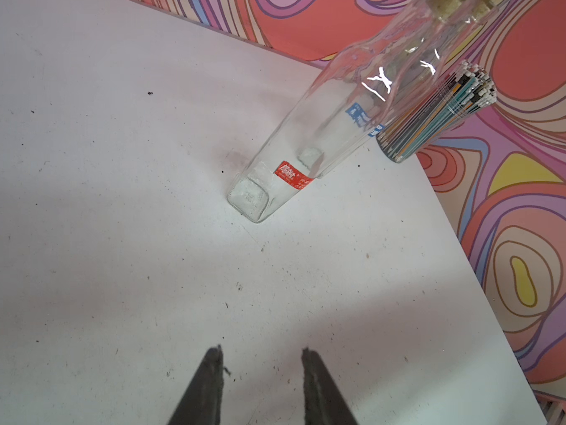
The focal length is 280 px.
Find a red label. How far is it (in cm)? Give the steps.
Pixel: (286, 172)
Edge pixels: (278, 166), (306, 185)
Apparent size = √((306 − 278)² + (185 − 166)²) = 34 px
Real size ≈ 3.2 cm
Depth = focal length × real size ÷ apparent size = 280 × 3.2 ÷ 34 = 26.4 cm
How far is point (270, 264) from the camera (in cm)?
32.7
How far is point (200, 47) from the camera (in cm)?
42.7
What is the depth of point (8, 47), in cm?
27.7
